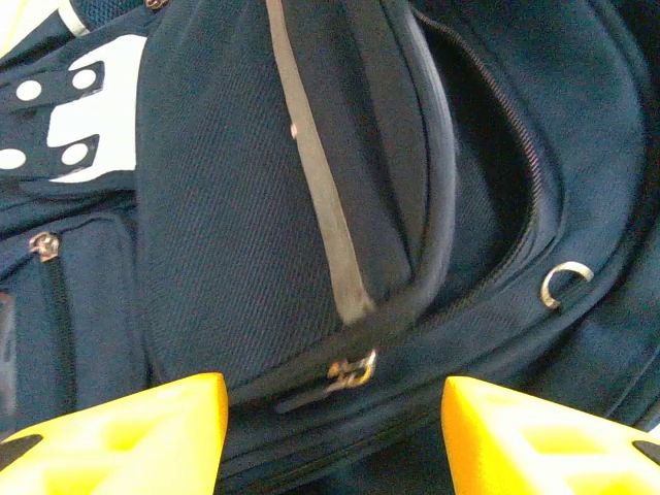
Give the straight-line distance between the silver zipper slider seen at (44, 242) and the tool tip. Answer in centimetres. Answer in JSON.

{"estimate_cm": 17.4}

